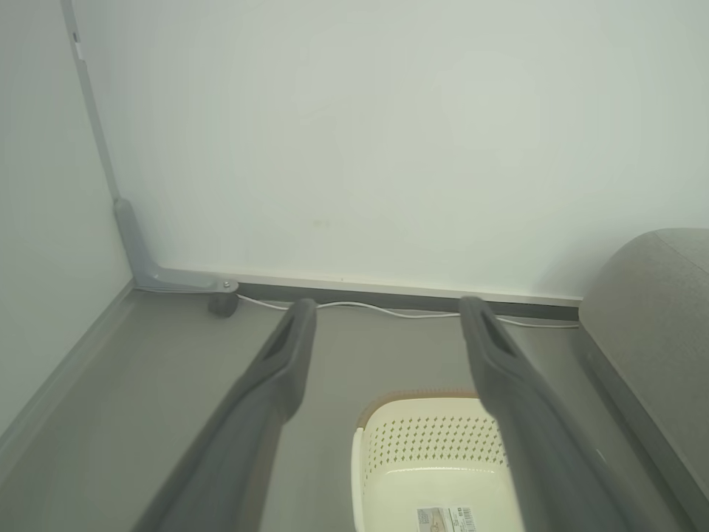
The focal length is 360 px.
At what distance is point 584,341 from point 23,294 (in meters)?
0.995

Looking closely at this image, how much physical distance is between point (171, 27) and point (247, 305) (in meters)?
0.547

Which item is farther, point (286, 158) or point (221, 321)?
point (221, 321)

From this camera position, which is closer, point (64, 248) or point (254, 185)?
point (64, 248)

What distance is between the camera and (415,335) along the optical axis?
81.7cm

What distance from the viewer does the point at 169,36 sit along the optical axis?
1.997 feet

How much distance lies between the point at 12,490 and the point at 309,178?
0.669 meters

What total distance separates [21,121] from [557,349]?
1.049 metres

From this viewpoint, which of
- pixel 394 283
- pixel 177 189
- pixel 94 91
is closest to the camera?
pixel 94 91

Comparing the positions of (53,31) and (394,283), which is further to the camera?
(394,283)

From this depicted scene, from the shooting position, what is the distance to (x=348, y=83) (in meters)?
0.635

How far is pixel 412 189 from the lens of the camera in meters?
0.733

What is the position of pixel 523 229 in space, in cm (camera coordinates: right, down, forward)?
(38.0, -8.2, 76.9)

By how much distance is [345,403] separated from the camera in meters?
0.657

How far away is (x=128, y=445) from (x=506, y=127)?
0.843 metres

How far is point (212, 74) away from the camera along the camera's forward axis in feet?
2.092

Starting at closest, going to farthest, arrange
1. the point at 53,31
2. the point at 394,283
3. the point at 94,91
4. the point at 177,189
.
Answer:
the point at 53,31
the point at 94,91
the point at 177,189
the point at 394,283

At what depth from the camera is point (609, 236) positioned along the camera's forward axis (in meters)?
0.769

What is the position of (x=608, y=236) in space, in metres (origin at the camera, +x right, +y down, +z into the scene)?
(0.591, -0.069, 0.769)

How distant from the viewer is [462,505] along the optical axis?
497mm

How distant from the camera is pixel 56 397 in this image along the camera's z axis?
24.63 inches

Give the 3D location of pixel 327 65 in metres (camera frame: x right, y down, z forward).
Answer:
(-0.043, -0.338, 0.622)

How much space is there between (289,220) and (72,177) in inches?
14.33
